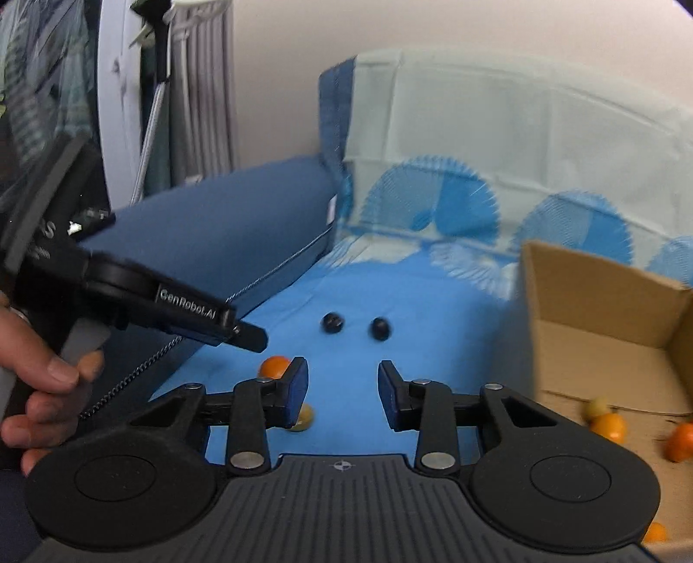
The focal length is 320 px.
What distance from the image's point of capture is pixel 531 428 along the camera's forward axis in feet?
0.20

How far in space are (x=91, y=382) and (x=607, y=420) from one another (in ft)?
1.24

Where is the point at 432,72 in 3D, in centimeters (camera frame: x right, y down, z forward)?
(17.4, -42.3, 50.8)

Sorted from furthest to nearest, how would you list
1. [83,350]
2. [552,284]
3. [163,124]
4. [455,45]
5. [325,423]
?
[163,124] > [455,45] > [552,284] > [325,423] > [83,350]

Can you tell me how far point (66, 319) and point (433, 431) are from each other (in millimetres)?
176

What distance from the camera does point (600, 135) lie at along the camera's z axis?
15.90 inches

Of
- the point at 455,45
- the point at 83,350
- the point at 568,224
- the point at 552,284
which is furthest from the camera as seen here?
the point at 455,45

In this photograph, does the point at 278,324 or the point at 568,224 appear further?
the point at 568,224

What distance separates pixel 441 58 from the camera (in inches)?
19.44

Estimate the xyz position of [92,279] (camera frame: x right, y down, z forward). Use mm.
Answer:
(-116, -5, 118)

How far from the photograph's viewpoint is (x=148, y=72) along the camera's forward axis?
23.53 inches

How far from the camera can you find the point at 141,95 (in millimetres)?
644

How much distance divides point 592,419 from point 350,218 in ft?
1.82

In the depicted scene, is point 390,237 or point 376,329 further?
point 390,237

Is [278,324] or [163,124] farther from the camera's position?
[163,124]

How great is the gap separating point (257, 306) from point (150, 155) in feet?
1.95

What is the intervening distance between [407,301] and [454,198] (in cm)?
24.3

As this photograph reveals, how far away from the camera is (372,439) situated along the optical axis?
0.881ft

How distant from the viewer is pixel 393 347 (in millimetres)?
379

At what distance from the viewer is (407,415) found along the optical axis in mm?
92

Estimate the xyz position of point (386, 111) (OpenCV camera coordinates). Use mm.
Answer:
(86, -351, 564)

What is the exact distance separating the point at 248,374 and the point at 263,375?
41 mm

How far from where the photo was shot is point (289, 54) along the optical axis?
74.9cm
